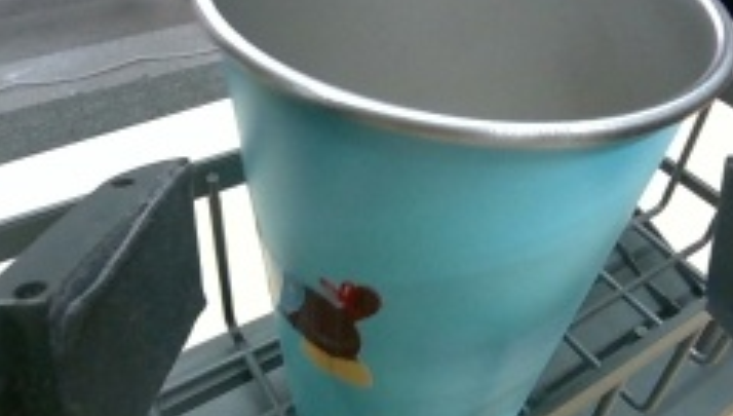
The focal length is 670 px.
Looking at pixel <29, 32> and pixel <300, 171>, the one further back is pixel <29, 32>.
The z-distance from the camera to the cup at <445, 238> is 3.8in.
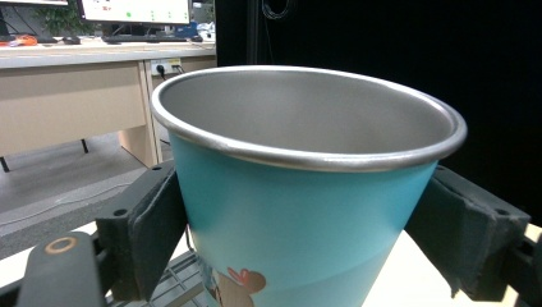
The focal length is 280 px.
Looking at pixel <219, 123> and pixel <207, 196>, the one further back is pixel <219, 123>.
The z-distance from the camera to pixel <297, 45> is 49.0in.
